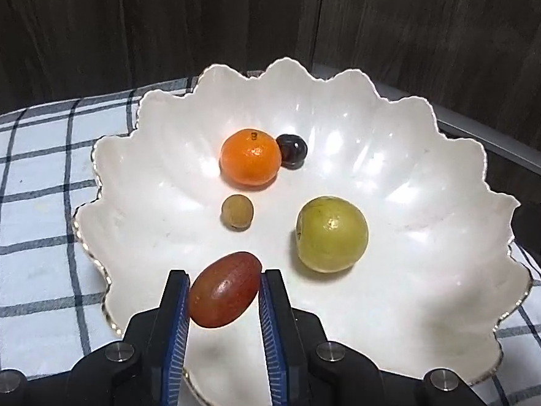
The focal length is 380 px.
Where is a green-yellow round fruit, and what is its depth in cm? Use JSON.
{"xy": [331, 235], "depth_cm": 21.2}
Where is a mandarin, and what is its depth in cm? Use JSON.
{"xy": [250, 159], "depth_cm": 27.5}
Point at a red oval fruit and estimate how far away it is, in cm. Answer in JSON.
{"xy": [224, 290], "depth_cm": 11.1}
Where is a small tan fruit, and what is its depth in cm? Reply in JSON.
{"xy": [236, 211], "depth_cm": 25.5}
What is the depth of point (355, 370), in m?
0.067
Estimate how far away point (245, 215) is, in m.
0.257
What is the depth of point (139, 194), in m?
0.252
